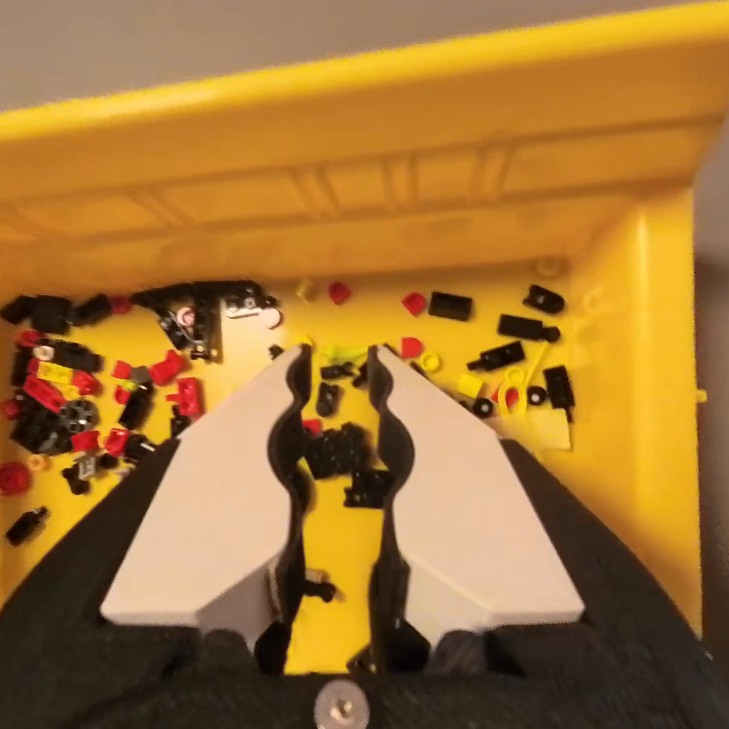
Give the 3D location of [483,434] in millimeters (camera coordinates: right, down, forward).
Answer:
(25, 15, 97)

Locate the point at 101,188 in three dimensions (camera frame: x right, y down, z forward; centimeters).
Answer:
(-7.0, -4.6, 12.2)

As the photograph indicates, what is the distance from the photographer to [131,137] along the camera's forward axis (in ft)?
0.34

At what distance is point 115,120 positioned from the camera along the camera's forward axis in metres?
0.10

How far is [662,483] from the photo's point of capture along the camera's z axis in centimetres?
13.3

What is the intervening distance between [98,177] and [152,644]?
11.1cm

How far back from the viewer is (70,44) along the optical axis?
22.2cm

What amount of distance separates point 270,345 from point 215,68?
4.97 inches

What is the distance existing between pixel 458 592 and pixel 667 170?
116 millimetres

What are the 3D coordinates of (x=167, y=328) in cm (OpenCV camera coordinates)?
(-8.6, -1.4, 19.7)

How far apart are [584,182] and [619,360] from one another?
0.178ft

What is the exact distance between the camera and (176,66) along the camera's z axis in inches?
8.43

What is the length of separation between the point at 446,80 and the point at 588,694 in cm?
10.0

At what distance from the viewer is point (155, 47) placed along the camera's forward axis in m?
0.22

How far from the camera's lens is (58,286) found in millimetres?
195

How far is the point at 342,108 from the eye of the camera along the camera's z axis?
3.78 inches

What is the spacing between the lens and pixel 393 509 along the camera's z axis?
0.08 meters
